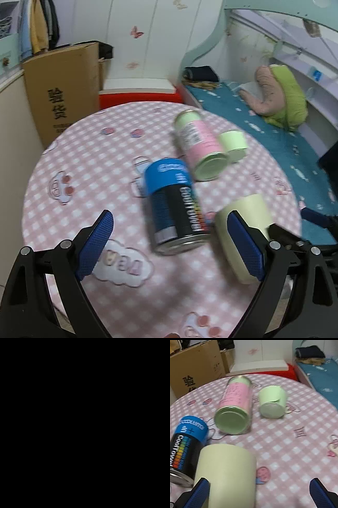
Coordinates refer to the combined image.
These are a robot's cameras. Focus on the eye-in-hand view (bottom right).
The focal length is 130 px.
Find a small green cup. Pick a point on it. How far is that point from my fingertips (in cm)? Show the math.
Where the fingertips would meet: at (260, 478), depth ≈ 12.9 cm
Small green cup: at (272, 402), depth ≈ 22.7 cm
Forward = object depth - fingertip depth = 22.7 - 12.9 = 9.8 cm
Right of the fingertips ≈ 2.3 cm
Down from the fingertips ≈ -11.1 cm
Total distance = sqrt(forward^2 + right^2 + down^2) = sqrt(9.8^2 + 2.3^2 + (-11.1)^2) = 15.0 cm
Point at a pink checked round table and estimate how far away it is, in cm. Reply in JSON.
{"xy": [312, 454], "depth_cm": 20.7}
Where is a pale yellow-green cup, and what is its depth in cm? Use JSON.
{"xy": [225, 490], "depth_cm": 11.9}
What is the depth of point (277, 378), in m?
0.384
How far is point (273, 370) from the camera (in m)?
1.198
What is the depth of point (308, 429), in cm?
24.1
